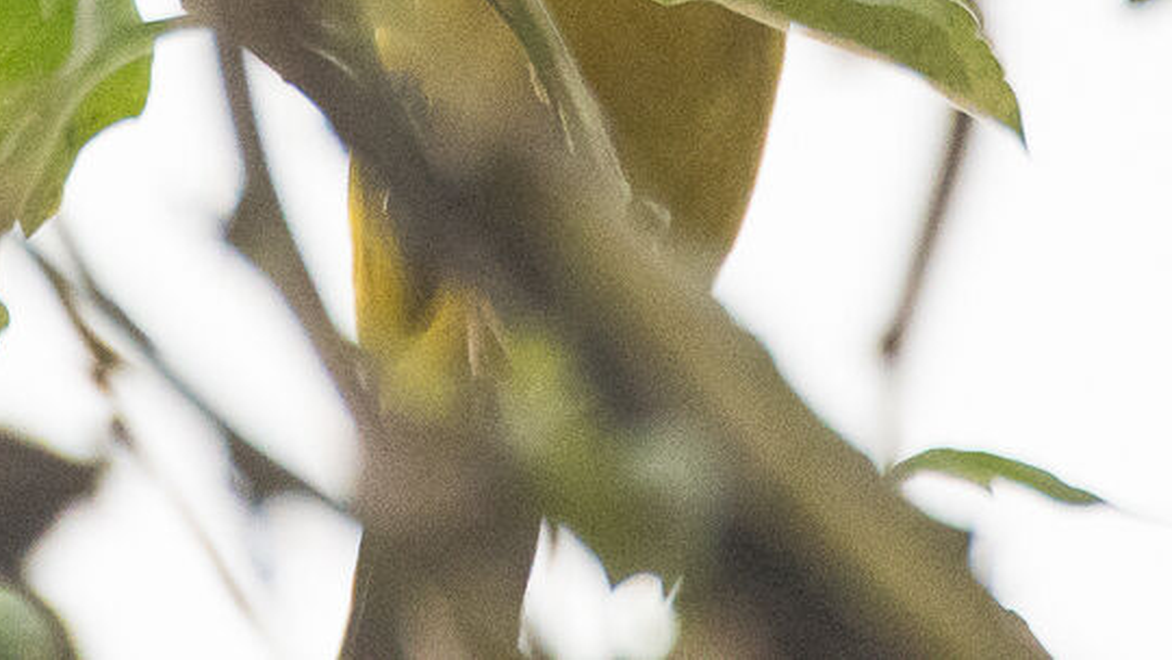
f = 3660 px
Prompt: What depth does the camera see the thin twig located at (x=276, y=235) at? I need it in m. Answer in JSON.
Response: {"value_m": 0.319}

